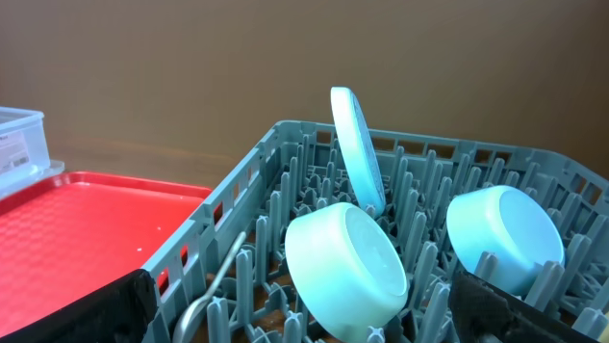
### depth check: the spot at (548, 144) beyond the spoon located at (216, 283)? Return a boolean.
True

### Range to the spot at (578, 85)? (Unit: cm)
Approx. 50.4 cm.

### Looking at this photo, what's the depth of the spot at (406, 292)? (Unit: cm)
Approx. 25.5 cm.

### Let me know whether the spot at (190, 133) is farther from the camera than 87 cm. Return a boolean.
False

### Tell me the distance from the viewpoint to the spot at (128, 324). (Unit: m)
Approx. 0.081 m.

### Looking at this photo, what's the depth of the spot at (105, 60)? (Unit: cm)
Approx. 62.6 cm.

